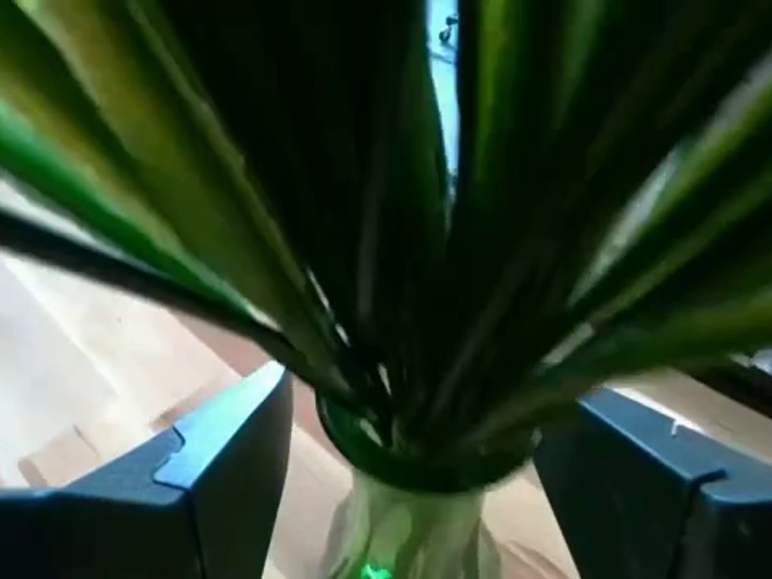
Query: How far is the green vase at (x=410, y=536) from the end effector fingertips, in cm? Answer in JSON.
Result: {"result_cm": 3.1}
